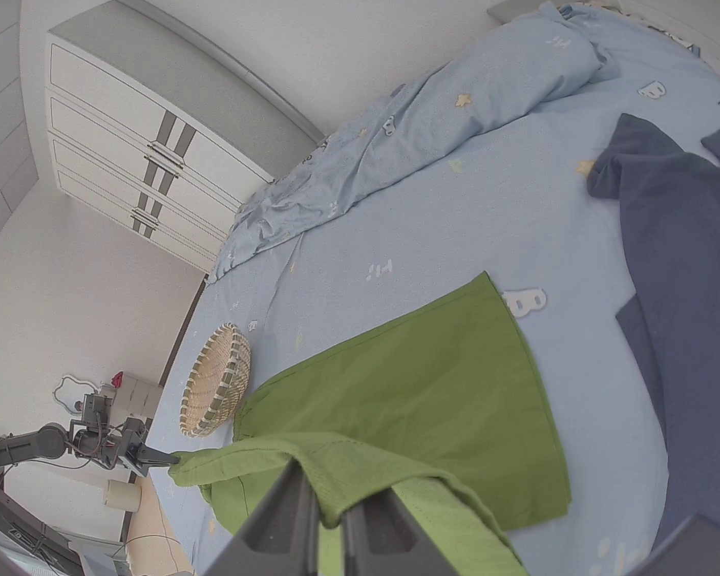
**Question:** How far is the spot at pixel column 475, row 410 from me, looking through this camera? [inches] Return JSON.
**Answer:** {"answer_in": 8.9}

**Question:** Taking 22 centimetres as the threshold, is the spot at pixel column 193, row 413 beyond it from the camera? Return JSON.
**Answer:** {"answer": true}

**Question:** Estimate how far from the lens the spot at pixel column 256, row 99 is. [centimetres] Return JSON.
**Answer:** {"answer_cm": 130.5}

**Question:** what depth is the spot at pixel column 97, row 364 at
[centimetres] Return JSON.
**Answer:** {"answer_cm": 213.3}

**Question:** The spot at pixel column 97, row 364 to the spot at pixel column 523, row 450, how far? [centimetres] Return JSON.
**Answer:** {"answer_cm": 384.9}

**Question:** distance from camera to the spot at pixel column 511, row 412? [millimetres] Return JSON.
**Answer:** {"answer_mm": 206}

